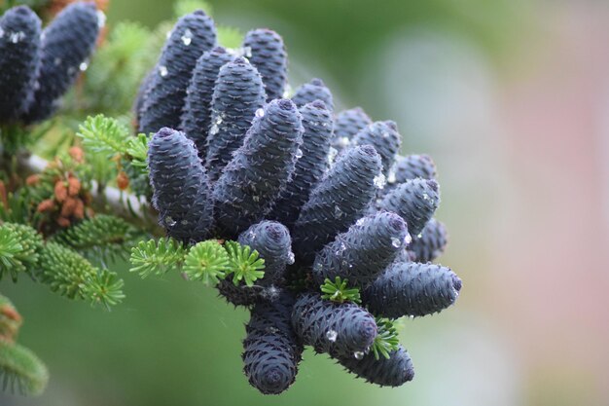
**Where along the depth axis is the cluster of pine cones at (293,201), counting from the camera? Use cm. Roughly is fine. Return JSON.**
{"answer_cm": 47}

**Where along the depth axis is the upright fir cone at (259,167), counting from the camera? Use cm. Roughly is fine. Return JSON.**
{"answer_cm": 44}

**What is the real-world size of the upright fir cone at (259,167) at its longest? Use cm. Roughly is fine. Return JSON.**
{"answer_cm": 6}

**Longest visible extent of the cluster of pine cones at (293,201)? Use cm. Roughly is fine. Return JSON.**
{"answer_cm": 17}

